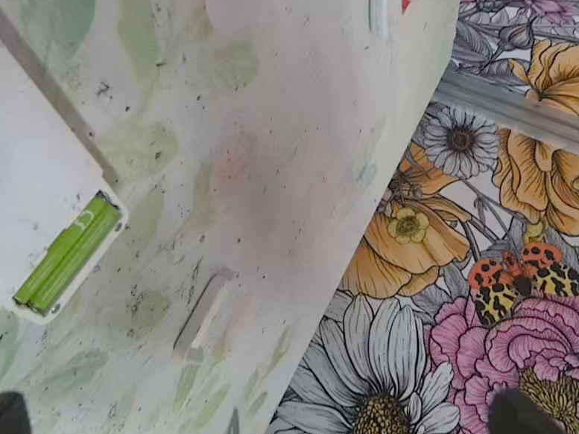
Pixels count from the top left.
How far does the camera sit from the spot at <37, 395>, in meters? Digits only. 0.23
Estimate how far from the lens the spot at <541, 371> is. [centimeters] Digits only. 75
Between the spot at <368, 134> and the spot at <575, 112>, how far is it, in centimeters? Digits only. 45
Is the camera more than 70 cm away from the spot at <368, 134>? no
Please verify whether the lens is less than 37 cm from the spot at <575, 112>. no
